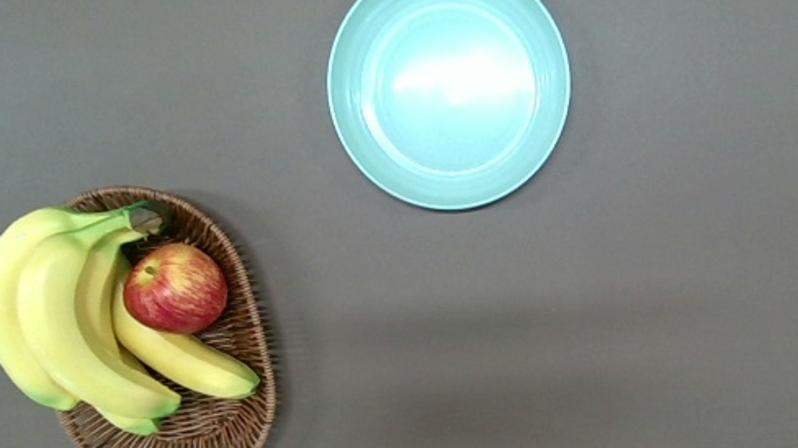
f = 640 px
**Question:** Should a claim that the plate located at column 448, row 72 takes up more space than the apple be corrected?
**Answer:** no

**Question:** Would placing the apple require more free space than placing the plate located at column 448, row 72?
**Answer:** no

**Question:** Which side, right or left, should the arm veer to avoid clipping the apple?
**Answer:** right

**Question:** If a crop mistakenly cut the apple out of the photo, which half was kept, right or left?
**Answer:** right

